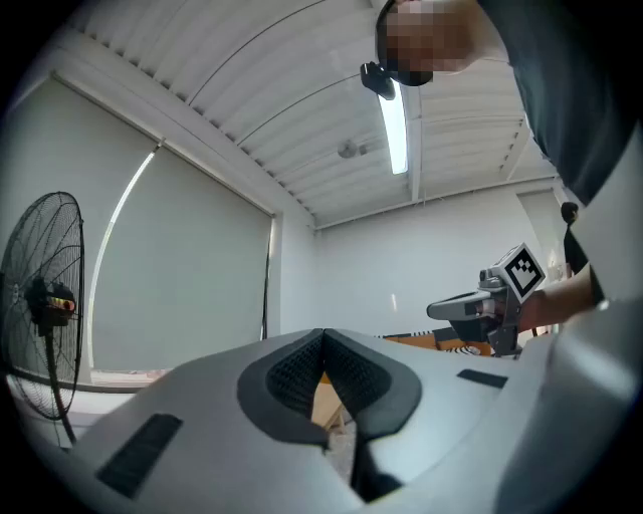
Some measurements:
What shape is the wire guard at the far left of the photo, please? The wire guard is round, though it looks like an oval from this angle.
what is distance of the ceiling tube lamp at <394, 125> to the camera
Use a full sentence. Looking through the camera, the ceiling tube lamp at <394, 125> is about 1.04 m away.
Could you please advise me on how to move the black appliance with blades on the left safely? Please switch it off and unplug it, wait for the blades to stop, and then lift it by its stand rather than by the wire guard.
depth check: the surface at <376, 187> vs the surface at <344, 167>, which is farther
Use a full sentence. Between the surface at <376, 187> and the surface at <344, 167>, the object deeper in the scene is the surface at <376, 187>.
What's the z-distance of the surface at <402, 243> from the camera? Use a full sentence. Seen from the camera, the surface at <402, 243> lies at a depth of 2.16 m.
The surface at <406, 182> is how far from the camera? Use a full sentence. The estimated depth of the surface at <406, 182> from the camera is 2.07 m.
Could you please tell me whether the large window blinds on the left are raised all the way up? No, the blinds are pulled down over the windows.
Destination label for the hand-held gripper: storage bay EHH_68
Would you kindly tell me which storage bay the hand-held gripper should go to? The hand-held gripper should go to storage bay EHH_68.
